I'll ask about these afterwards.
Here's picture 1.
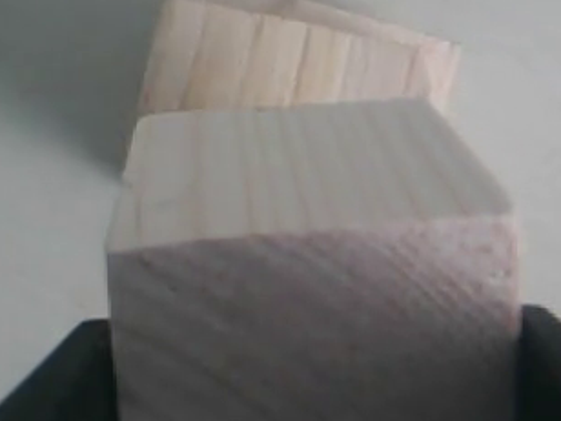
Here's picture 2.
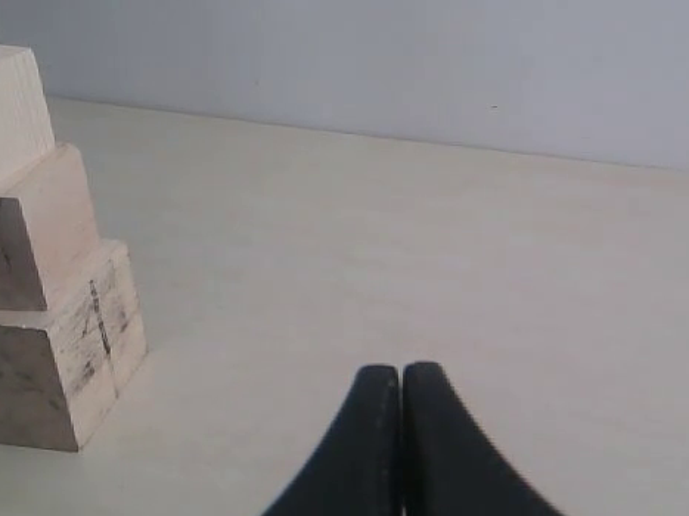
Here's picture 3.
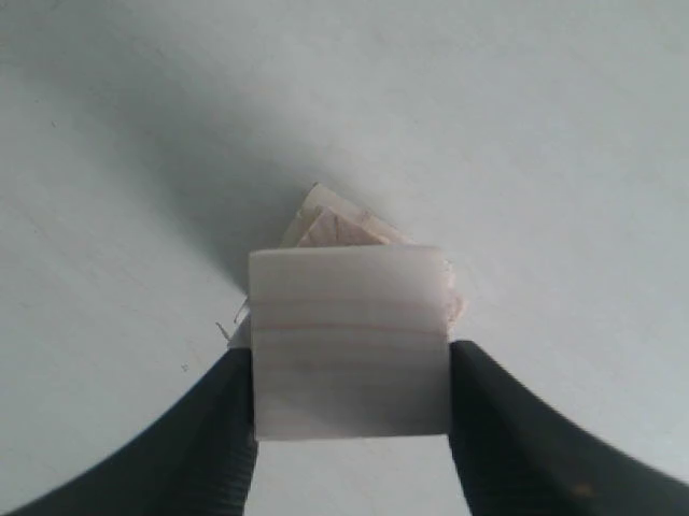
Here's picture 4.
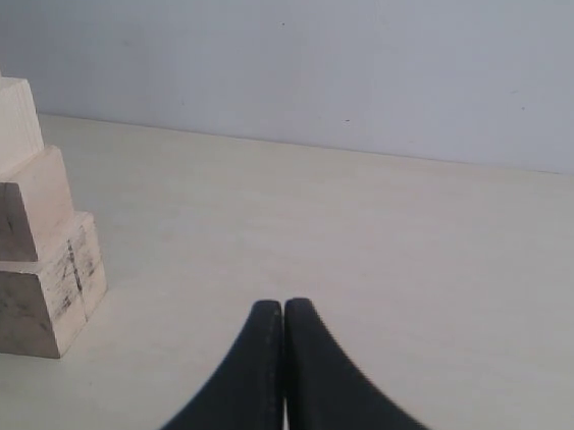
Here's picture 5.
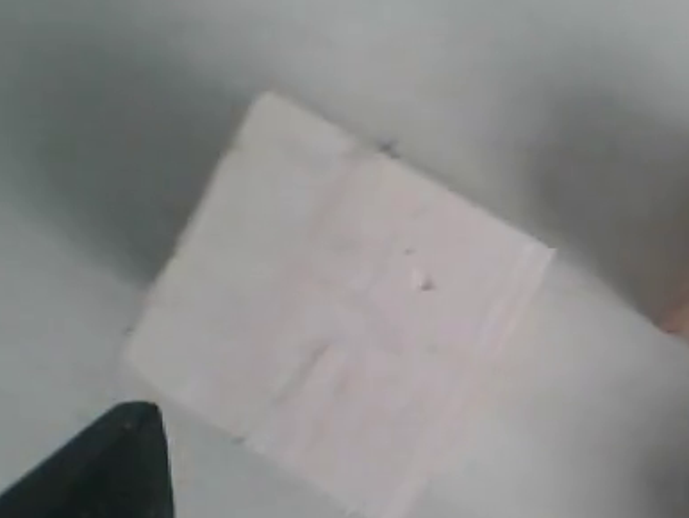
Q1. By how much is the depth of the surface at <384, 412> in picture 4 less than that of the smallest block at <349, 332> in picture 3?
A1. 3.8 cm.

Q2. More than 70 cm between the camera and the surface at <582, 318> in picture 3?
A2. No.

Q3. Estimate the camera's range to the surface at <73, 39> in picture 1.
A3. Around 32.7 cm.

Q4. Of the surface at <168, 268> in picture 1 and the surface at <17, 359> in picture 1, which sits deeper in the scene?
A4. The surface at <17, 359> in picture 1.

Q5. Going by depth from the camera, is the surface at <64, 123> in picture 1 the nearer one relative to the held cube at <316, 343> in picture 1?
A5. No.

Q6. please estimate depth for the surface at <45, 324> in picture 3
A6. Around 33.3 cm.

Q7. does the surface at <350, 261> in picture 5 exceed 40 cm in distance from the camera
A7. No.

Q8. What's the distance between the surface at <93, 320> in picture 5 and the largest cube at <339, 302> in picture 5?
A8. Around 13.2 cm.

